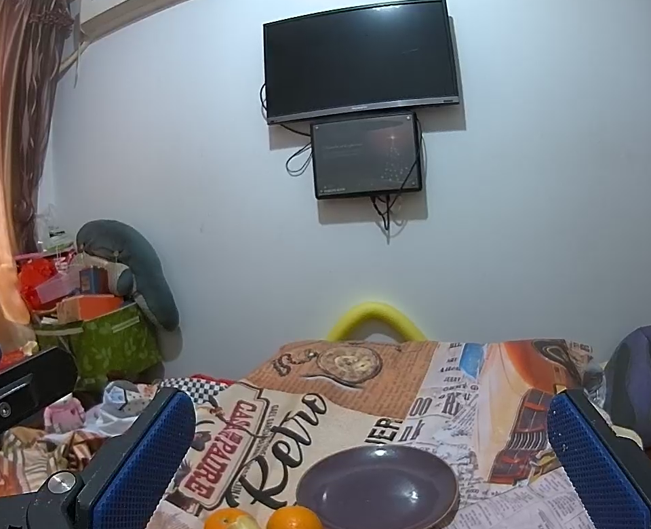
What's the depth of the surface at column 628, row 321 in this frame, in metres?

Roughly 1.364 metres from the viewpoint.

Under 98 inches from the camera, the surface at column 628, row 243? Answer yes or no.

yes

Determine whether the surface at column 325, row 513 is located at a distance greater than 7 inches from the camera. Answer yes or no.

yes

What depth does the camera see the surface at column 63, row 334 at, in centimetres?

About 145.9 centimetres.

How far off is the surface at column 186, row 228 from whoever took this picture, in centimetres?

176.6 centimetres from the camera.

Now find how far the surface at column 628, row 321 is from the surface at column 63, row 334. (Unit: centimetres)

230.4 centimetres or so.

